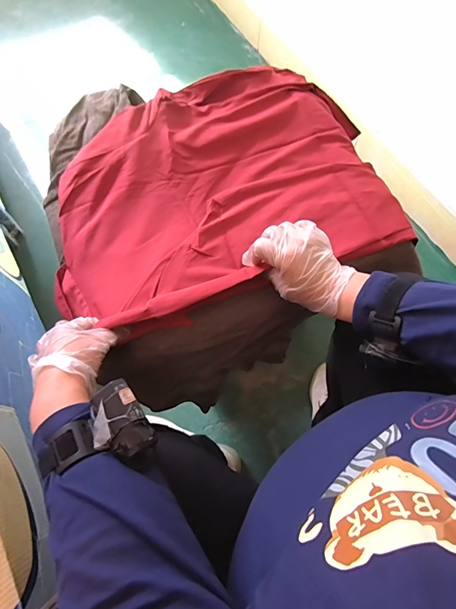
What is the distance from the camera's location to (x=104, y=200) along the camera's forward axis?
572 millimetres

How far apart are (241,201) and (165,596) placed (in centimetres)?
50.6

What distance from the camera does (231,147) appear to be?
2.085 ft

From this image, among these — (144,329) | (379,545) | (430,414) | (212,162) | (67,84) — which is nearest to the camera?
(379,545)

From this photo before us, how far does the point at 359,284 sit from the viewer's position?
0.440 metres

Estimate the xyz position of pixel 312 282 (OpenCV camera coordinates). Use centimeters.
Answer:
(10.7, -2.7, 45.5)

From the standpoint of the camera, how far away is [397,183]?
1.068 metres

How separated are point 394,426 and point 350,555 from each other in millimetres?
117

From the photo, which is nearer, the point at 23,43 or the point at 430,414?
the point at 430,414

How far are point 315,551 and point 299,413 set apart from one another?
2.240ft

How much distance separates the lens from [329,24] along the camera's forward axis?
111.5 cm

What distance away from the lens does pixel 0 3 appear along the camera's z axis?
1.550m

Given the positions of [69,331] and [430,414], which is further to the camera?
[69,331]

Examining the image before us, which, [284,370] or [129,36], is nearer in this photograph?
[284,370]

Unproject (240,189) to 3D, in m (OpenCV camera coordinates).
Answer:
(0.020, -0.192, 0.601)

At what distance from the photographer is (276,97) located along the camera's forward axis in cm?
68.0

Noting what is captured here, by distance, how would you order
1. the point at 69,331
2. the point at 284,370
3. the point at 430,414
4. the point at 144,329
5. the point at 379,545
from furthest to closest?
the point at 284,370 → the point at 144,329 → the point at 69,331 → the point at 430,414 → the point at 379,545

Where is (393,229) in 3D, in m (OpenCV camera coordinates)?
(0.267, -0.121, 0.581)

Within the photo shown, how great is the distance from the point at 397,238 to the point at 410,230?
37 millimetres

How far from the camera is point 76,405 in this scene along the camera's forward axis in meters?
0.351

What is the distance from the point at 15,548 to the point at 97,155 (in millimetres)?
531

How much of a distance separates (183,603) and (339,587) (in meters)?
0.125

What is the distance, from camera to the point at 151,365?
0.518 meters
